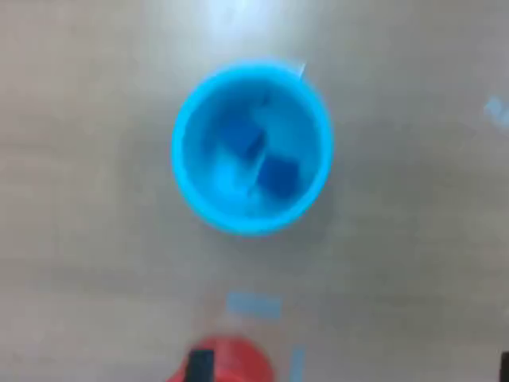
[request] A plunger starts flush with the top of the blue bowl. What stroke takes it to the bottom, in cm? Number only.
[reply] 7.3
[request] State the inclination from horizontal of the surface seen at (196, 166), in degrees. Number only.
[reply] 86
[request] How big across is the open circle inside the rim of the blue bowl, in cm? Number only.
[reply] 9.2
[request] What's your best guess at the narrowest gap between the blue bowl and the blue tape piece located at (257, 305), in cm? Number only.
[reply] 7.3
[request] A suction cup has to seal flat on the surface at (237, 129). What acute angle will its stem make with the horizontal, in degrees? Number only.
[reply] 75
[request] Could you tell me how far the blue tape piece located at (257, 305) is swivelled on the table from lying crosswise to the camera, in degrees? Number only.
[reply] 8
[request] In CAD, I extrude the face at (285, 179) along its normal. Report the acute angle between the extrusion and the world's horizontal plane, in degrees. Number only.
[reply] 64
